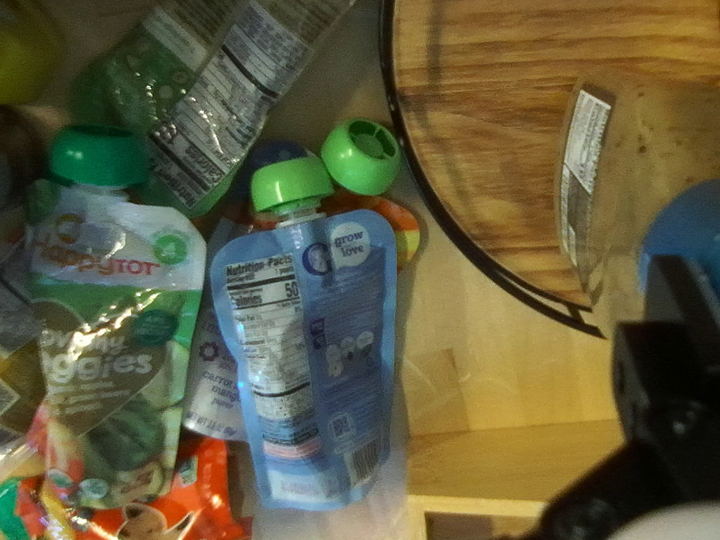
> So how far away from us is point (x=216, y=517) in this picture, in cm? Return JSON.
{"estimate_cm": 37.2}
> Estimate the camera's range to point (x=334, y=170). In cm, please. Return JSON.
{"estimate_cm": 34.7}
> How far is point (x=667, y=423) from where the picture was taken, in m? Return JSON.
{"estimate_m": 0.117}
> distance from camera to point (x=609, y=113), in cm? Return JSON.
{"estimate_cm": 24.5}
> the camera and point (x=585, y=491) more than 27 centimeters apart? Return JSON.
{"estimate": false}
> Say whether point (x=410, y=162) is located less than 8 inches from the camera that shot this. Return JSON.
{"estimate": false}
